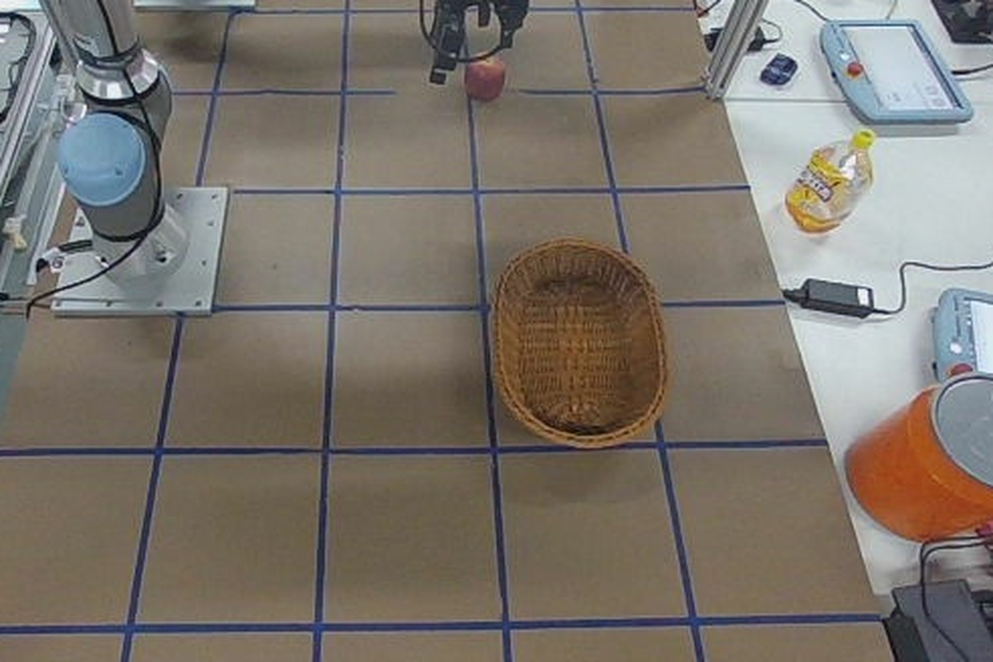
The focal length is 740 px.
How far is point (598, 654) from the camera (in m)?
0.928
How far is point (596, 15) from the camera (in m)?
1.524
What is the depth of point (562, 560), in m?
0.983
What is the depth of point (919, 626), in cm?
93.5
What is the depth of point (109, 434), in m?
1.078
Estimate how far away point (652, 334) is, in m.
1.080
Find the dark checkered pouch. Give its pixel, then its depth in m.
(780, 69), 1.520 m
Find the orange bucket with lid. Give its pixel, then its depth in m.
(969, 455), 0.916 m
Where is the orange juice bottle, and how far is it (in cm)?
(832, 184), 126.2 cm
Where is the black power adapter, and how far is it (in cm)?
(848, 297), 125.4 cm
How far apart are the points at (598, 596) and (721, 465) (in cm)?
26.4
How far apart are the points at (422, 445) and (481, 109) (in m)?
0.685
